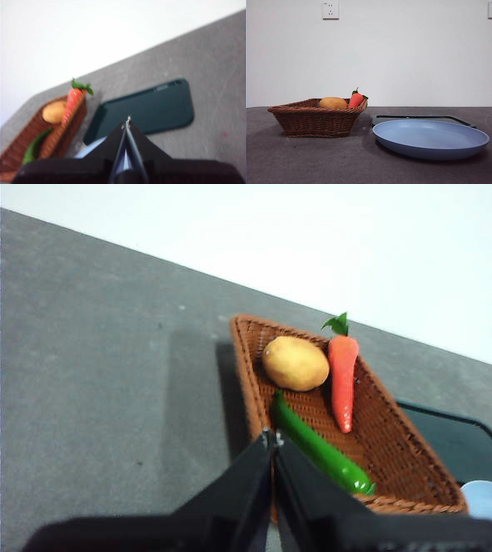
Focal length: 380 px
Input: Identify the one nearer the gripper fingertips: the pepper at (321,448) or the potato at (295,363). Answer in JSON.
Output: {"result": "pepper"}
